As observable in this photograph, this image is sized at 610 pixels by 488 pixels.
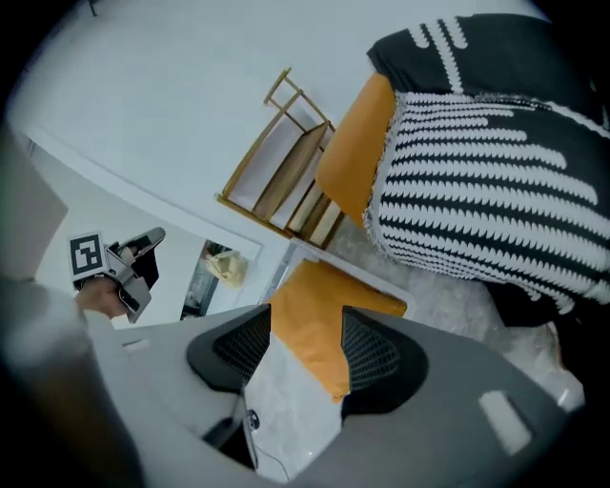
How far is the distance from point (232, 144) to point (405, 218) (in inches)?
36.57

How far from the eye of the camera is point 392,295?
1.181 ft

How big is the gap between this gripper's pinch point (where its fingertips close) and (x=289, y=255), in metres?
0.659

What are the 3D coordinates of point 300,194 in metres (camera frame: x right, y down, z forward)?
(-0.028, -0.347, 1.038)

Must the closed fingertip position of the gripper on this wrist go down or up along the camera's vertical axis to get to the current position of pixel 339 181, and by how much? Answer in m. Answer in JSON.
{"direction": "up", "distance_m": 0.213}

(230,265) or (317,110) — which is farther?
(230,265)

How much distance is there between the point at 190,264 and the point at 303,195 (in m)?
0.991

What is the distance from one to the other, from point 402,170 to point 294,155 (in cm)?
68.0

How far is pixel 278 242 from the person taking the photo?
1.064 meters

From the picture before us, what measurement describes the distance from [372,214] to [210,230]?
0.851 meters

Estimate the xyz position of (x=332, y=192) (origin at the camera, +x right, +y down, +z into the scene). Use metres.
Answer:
(0.076, -0.136, 0.378)

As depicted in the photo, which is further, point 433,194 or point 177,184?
point 177,184

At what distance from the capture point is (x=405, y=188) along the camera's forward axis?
31.9cm

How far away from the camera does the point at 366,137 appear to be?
330 mm

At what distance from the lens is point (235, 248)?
890 millimetres

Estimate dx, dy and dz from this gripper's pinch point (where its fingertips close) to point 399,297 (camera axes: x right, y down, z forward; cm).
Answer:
(26.5, 9.9, 22.9)

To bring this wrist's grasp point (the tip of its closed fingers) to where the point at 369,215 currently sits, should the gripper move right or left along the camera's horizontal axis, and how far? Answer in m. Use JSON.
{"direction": "right", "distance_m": 0.202}

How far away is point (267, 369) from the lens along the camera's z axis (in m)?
0.888

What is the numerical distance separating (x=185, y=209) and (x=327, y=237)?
0.874m

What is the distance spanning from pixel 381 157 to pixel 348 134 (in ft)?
0.415

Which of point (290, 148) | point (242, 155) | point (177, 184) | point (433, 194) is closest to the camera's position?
point (433, 194)

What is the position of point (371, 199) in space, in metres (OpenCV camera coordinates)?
(0.195, -0.123, 0.390)

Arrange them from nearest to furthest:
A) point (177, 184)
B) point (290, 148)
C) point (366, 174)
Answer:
point (366, 174), point (177, 184), point (290, 148)

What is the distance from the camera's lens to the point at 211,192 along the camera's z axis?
721 millimetres

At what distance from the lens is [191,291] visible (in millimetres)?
1193

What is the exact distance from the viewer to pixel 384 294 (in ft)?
1.237
